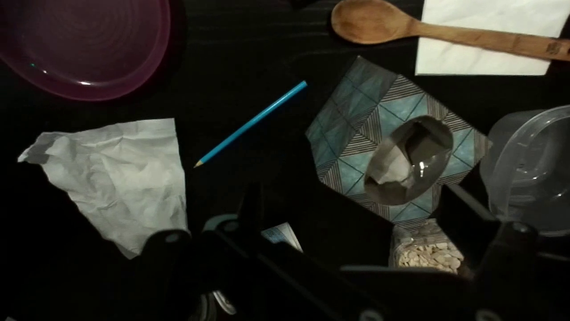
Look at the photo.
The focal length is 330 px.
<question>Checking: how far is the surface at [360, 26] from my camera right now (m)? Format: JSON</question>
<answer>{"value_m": 0.357}</answer>
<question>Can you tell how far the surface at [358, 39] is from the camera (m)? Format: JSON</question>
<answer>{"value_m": 0.360}</answer>
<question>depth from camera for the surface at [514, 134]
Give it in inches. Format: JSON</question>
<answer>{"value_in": 13.5}</answer>
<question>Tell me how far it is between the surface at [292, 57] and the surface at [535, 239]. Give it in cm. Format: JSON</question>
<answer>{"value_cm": 30.8}</answer>
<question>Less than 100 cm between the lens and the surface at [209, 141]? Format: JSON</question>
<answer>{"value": true}</answer>
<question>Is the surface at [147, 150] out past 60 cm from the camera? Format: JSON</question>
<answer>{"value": false}</answer>
